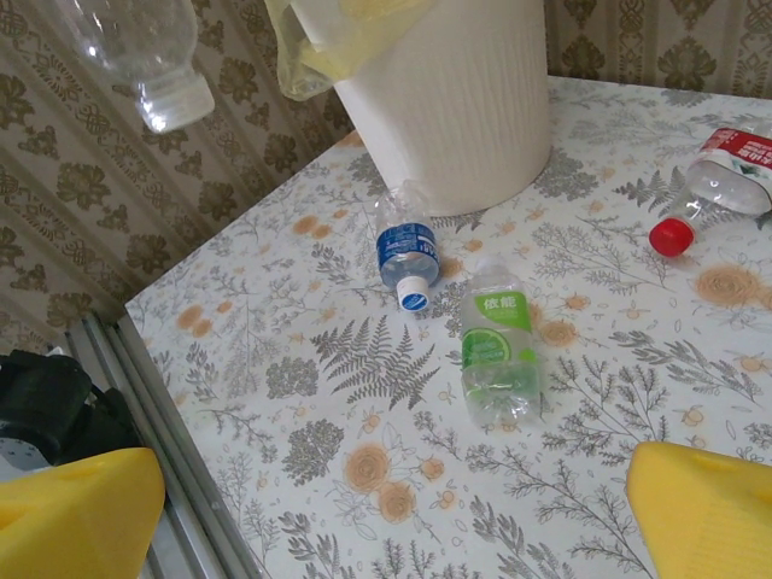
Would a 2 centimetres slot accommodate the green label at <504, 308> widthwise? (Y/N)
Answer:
N.
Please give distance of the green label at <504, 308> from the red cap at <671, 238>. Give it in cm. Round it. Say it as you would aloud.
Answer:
Sixteen centimetres.
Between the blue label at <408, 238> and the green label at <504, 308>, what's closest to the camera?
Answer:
The green label.
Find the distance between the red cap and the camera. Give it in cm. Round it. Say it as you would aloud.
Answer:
Forty centimetres.
